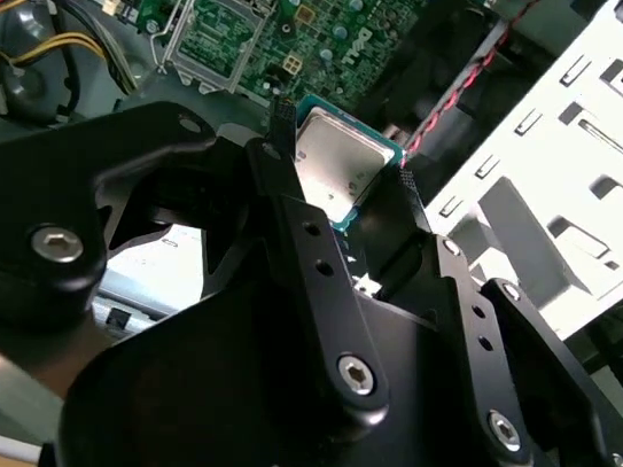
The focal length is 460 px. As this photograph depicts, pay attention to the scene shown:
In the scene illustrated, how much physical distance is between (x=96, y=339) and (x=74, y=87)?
32.1cm

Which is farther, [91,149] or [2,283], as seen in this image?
[91,149]

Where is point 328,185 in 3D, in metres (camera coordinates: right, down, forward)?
(0.006, -0.016, 0.157)

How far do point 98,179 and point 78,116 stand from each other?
1.004 feet

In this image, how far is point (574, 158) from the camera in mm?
368

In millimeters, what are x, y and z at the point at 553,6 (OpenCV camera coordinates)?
(98, -92, 185)

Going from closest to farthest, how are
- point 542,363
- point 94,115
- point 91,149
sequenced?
point 91,149 < point 542,363 < point 94,115

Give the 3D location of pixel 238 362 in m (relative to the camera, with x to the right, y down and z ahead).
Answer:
(-0.011, 0.020, 0.069)

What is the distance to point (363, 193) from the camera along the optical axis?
0.16 meters

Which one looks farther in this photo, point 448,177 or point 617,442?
point 448,177

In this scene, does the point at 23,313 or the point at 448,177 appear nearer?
the point at 23,313

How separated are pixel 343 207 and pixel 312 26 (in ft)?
0.61

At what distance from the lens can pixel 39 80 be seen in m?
0.33

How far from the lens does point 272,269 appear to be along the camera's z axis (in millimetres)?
86

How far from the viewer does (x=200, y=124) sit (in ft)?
0.36

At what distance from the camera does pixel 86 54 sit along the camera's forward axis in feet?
1.04

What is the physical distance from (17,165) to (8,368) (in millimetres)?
32

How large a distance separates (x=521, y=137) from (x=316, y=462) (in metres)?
0.16

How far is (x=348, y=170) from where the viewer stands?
6.04 inches

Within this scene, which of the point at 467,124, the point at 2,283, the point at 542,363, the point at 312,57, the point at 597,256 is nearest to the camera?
the point at 2,283

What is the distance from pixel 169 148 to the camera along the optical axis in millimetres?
97

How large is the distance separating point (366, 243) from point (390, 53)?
0.20 metres

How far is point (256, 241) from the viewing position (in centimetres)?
9.7
